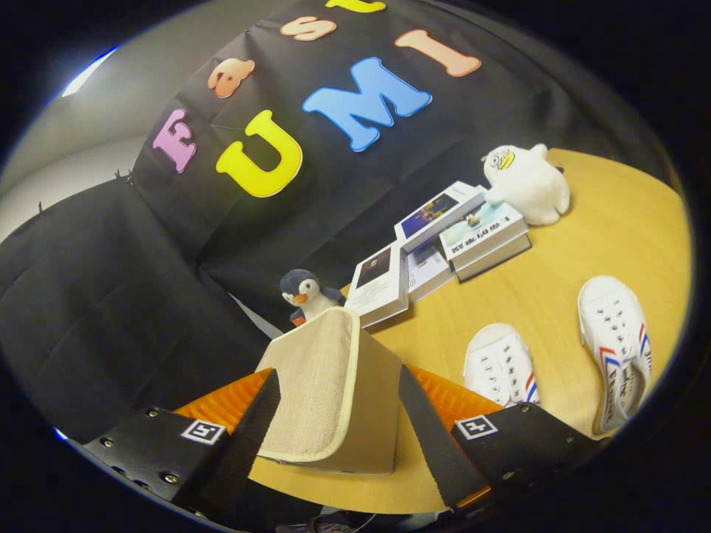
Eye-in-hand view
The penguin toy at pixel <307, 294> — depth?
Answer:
Approximately 59.4 cm
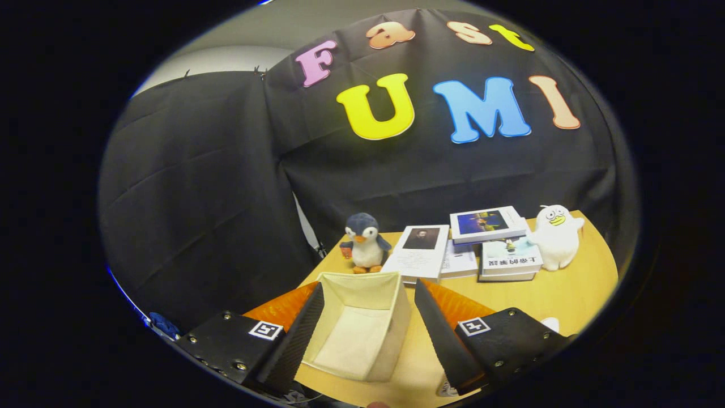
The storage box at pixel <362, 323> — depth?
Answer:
Approximately 39.2 cm
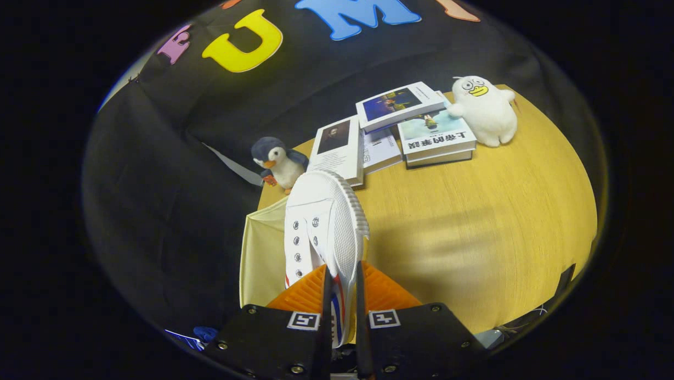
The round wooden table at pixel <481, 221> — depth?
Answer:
Approximately 26.6 cm
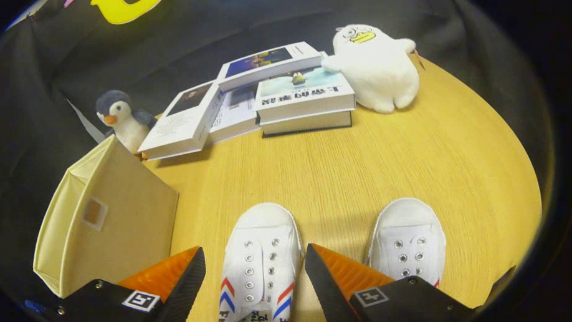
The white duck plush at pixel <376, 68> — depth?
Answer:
Approximately 29.0 cm
